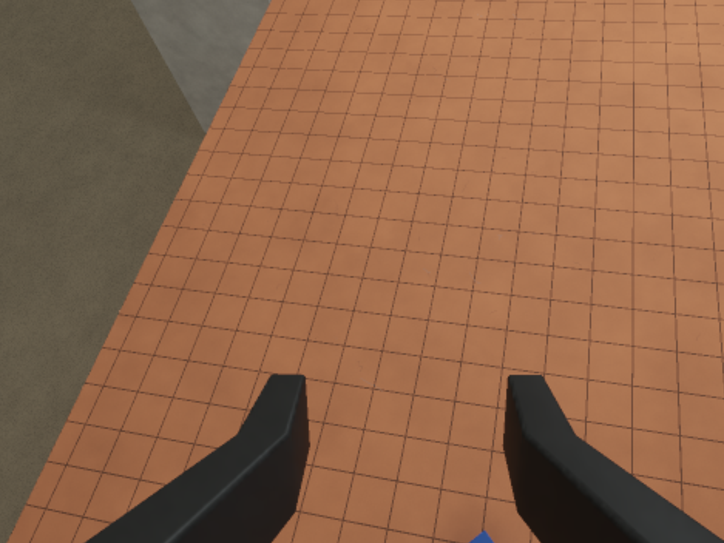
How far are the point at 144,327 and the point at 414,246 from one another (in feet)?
0.76

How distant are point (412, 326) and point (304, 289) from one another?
97mm

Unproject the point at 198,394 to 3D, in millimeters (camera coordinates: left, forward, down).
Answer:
(123, 487, 92)

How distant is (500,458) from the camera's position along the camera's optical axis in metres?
0.42

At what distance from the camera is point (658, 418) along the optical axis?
41.4 centimetres

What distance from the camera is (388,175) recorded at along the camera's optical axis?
0.56 meters

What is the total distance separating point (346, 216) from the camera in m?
0.55

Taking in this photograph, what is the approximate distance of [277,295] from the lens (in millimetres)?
520

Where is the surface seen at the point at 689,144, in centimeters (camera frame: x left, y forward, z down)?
(-28.5, 52.3, -11.1)

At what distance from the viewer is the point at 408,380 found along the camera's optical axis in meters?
0.46

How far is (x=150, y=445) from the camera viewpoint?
1.554 ft

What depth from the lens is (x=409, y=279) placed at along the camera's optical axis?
1.654 ft

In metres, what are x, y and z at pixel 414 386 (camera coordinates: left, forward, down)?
(-0.039, 0.458, 0.083)

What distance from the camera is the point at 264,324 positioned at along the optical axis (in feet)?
1.67
